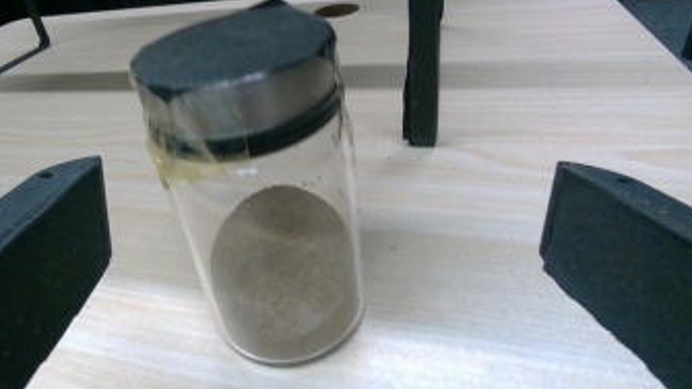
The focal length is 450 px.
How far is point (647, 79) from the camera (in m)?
0.268
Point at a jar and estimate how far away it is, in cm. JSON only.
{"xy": [236, 79], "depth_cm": 9.8}
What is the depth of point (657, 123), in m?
0.232
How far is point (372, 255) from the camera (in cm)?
18.8
